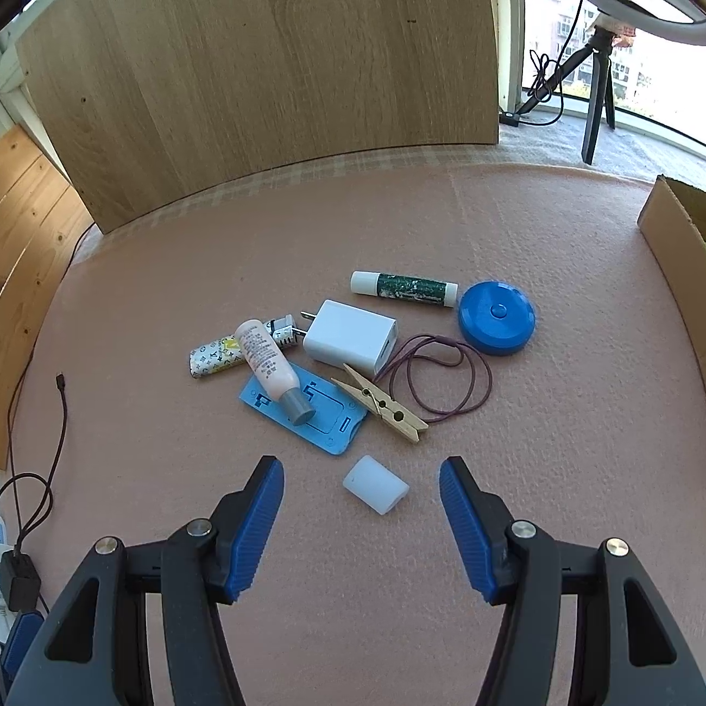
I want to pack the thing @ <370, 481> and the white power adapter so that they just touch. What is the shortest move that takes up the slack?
4.4 cm
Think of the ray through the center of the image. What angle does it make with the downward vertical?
29 degrees
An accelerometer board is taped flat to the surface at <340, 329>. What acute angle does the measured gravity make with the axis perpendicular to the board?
2 degrees
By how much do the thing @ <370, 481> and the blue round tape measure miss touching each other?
8.7 cm
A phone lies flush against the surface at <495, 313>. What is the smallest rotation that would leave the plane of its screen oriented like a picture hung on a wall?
89 degrees
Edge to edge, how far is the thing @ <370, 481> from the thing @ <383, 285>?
10.3 cm
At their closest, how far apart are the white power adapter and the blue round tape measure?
4.0 cm
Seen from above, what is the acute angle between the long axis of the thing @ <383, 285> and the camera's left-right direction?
16 degrees
